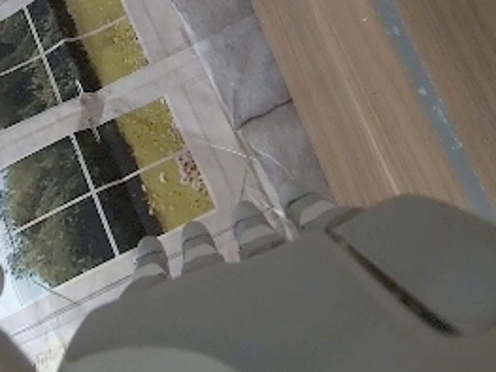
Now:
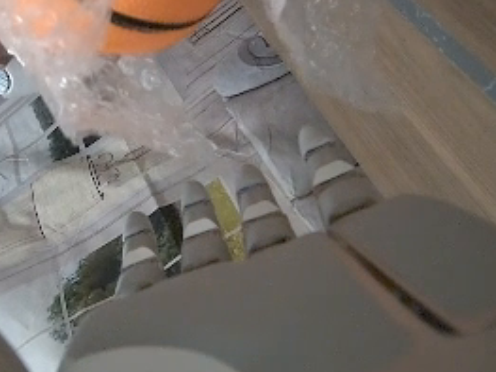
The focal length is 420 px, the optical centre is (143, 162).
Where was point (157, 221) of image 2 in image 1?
[42, 7]
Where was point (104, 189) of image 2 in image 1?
out of view
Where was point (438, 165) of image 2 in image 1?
out of view
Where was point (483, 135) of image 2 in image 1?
out of view
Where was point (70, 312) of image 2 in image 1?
out of view
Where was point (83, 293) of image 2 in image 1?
out of view
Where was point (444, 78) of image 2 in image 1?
out of view
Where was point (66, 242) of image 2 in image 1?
out of view
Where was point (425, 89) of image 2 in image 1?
out of view
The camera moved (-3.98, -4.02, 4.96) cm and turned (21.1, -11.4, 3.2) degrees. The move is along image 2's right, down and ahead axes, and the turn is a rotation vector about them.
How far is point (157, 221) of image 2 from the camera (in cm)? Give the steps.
Same point in image 1: (42, 7)
Lens distortion: small, but non-square pixels can throw off triangulation
Depth by eye ≈ 56.5 cm
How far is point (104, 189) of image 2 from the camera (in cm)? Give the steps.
Same point in image 1: out of view, so can't triangulate
Depth by eye ≈ 62.3 cm
